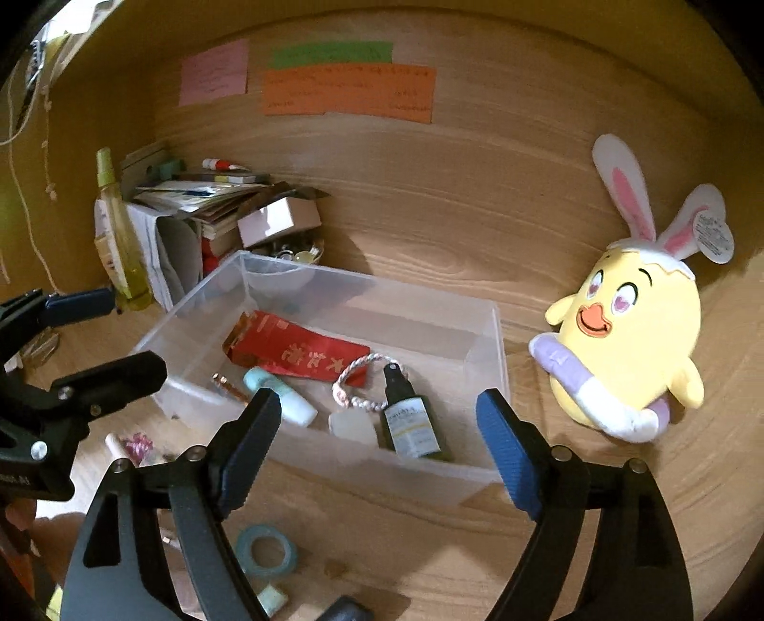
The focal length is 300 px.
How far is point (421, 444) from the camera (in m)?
0.175
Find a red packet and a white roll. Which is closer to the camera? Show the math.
Red packet: pixel (296, 351), depth ≈ 26.5 cm
White roll: pixel (354, 425), depth ≈ 18.7 cm
Depths: 18.7 < 26.5
Closer: white roll
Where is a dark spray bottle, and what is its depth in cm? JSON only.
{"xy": [411, 421], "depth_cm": 18.9}
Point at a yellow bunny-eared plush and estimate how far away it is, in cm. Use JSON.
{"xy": [631, 335], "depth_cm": 16.3}
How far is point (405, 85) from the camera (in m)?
0.231
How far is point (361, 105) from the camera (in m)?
0.257
